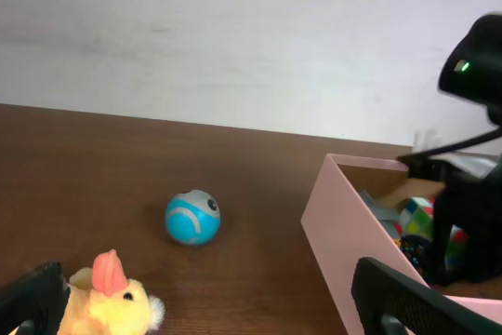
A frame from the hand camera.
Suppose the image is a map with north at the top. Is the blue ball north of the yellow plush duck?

yes

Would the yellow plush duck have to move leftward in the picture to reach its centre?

no

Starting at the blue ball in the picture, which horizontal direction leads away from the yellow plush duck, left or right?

right

